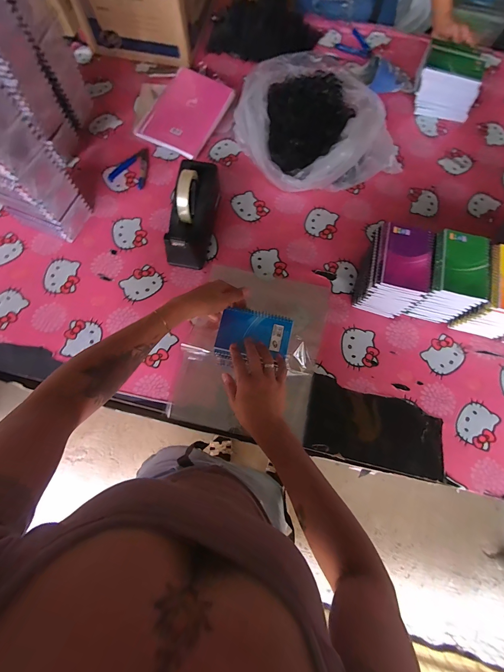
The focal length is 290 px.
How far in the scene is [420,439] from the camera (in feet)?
1.821

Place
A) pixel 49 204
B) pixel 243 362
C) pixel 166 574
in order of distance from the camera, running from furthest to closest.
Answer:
pixel 49 204 > pixel 243 362 > pixel 166 574

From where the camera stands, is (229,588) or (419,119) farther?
(419,119)

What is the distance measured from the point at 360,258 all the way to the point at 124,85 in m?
0.812

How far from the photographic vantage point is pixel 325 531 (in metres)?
0.403

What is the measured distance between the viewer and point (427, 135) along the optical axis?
78.9cm

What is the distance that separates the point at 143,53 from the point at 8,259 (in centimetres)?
69.6

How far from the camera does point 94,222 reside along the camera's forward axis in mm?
679

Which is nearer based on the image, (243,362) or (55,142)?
(243,362)

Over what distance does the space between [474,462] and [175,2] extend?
1206mm

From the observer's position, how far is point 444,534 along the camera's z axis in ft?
4.525

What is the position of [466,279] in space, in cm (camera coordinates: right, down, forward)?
(38.6, -10.2, 52.8)

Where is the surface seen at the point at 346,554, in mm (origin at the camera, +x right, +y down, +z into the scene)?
(123, 284, 382)

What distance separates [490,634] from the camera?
49.77 inches

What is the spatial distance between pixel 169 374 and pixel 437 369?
1.769ft

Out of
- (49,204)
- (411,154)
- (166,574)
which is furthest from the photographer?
(411,154)

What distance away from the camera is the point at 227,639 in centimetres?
19.2

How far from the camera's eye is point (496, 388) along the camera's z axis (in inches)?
23.27

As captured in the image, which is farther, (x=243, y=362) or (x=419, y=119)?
(x=419, y=119)

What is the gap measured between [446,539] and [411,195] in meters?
1.541

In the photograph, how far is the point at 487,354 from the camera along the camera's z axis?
0.608m

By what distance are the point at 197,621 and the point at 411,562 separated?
5.295 ft

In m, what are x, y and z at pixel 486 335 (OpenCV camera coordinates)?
(0.484, 0.000, 0.607)
